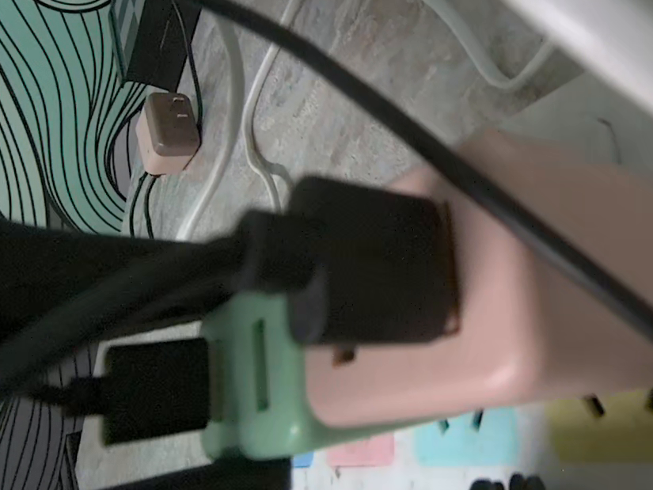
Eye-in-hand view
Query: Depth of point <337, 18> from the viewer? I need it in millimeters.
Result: 263 mm
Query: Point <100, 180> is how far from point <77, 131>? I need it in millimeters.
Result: 51 mm
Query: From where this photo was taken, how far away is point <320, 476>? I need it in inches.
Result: 7.1 in
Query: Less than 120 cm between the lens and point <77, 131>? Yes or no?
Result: yes
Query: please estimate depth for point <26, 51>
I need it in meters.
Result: 0.625 m
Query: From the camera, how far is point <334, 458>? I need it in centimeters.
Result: 17.2 cm
